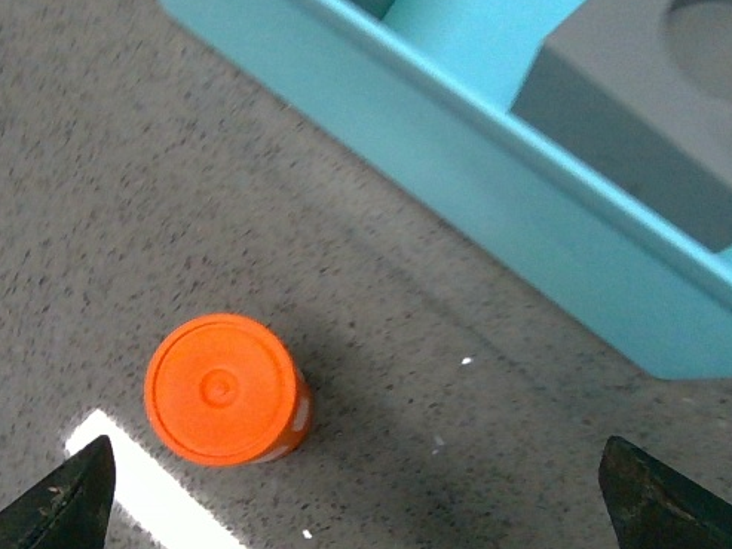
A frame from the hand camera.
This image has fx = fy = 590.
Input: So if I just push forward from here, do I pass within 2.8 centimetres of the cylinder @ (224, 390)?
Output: no
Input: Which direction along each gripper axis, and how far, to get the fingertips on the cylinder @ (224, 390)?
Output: left 2.9 centimetres; down 3.5 centimetres; forward 6.4 centimetres
